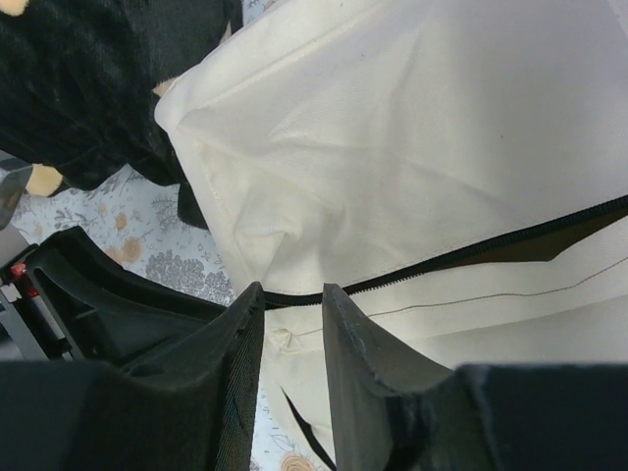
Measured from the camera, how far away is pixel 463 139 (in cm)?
20.4

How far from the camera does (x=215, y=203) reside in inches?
11.29

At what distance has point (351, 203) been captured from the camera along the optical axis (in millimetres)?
225

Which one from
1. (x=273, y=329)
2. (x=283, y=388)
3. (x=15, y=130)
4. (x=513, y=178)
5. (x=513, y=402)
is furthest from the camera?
(x=15, y=130)

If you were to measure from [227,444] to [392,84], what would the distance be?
186 millimetres

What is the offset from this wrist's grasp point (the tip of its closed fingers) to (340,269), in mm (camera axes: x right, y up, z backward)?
(21, 2, -84)

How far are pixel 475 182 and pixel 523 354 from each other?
0.097 meters

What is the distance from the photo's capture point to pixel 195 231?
45.4 centimetres

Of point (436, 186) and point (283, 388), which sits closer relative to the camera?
point (436, 186)

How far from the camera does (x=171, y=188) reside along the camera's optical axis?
0.468 m

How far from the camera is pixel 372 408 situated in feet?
0.177

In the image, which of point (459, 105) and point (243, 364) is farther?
point (459, 105)

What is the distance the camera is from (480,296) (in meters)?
0.206

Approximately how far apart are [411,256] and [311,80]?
0.109 meters

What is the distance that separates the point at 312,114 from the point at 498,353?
163 millimetres

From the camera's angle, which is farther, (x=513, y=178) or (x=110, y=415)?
(x=513, y=178)

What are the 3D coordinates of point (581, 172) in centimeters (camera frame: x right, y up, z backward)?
(11.6, 2.7, -18.8)

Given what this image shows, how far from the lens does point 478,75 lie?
0.659 feet

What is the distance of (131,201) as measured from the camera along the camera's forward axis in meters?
0.495

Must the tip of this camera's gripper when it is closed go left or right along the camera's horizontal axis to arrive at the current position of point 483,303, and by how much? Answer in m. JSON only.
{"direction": "right", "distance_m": 0.088}

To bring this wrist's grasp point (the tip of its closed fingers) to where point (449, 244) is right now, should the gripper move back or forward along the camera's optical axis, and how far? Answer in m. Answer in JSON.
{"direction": "forward", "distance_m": 0.065}

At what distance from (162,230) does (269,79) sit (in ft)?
0.906

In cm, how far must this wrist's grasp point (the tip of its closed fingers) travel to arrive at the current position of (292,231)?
9.4

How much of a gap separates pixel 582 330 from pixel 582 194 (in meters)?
0.070

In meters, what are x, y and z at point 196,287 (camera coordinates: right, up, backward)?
(-0.127, -0.057, -0.454)

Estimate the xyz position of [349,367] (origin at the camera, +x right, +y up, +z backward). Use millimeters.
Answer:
(7, -25, -81)

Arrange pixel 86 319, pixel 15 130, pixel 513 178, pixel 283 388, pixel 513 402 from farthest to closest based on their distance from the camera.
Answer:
pixel 15 130 → pixel 283 388 → pixel 86 319 → pixel 513 178 → pixel 513 402
